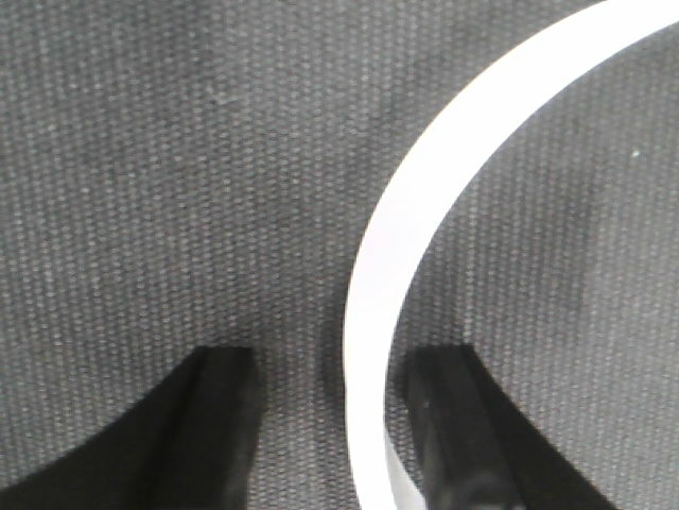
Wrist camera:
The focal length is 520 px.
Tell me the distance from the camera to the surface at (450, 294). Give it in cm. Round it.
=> 12 centimeters
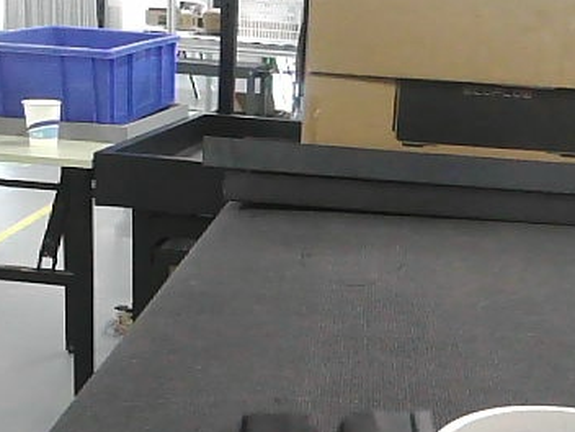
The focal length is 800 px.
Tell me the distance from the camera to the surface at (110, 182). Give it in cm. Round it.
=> 140 centimeters
